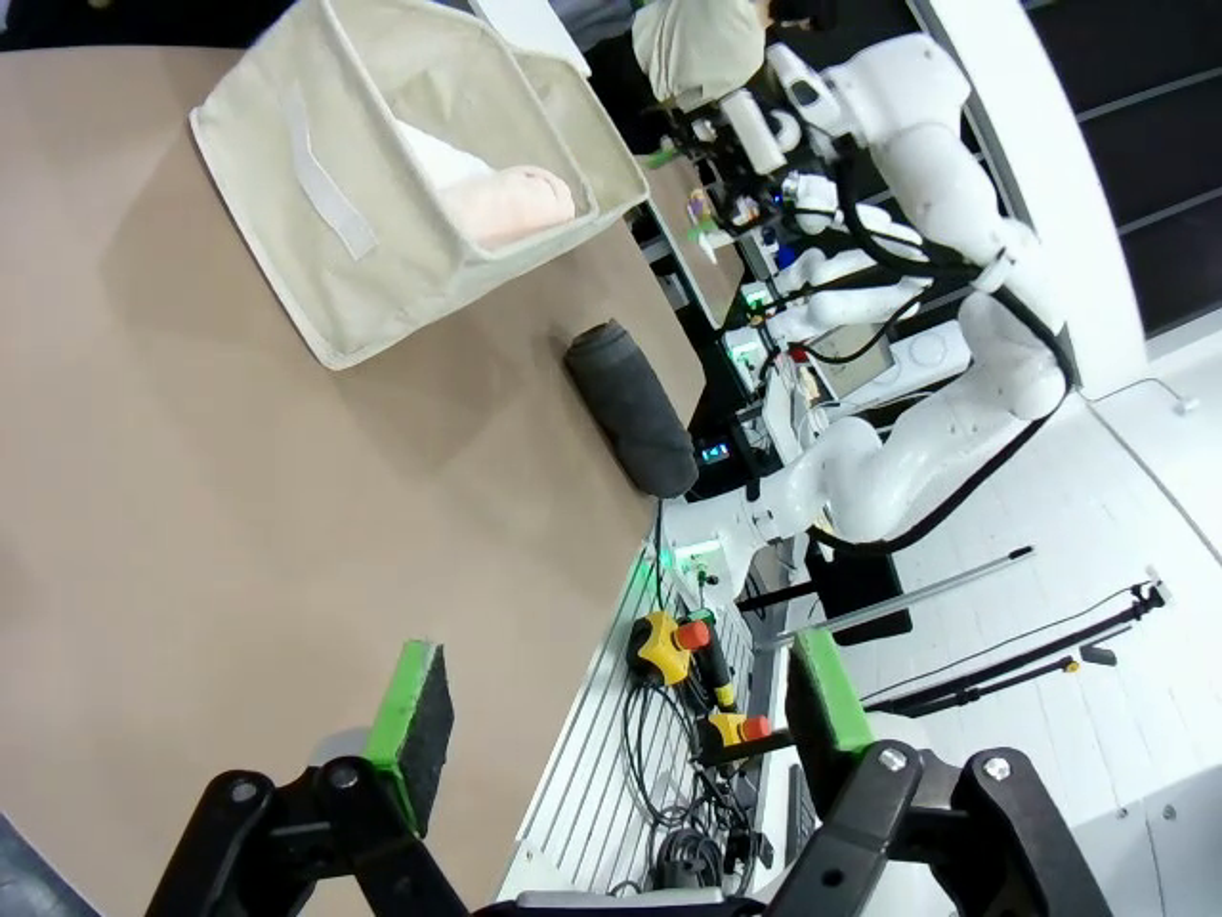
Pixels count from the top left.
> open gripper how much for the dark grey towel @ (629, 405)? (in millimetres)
80 mm
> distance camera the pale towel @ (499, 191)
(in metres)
0.481 m
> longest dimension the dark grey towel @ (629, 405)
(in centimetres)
20.7 cm
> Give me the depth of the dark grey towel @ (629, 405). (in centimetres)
72.6 cm
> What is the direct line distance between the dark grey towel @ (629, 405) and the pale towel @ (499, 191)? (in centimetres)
29.9 cm
